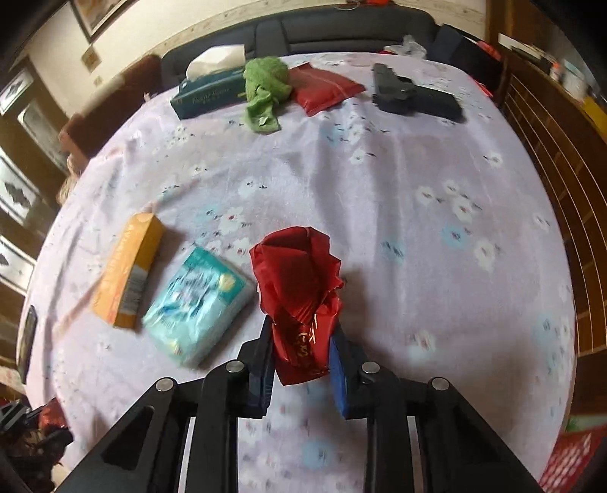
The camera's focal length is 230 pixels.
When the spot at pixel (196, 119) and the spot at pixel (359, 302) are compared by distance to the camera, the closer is the spot at pixel (359, 302).
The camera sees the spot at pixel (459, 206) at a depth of 0.151 m.
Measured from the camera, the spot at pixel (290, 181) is 0.185 m away.
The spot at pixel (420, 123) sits 0.200 m from the camera.
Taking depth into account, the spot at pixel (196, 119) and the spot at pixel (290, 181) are 0.237 m apart.
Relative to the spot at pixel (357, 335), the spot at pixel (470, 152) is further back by 0.043 m.
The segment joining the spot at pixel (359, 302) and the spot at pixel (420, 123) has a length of 0.214 m.
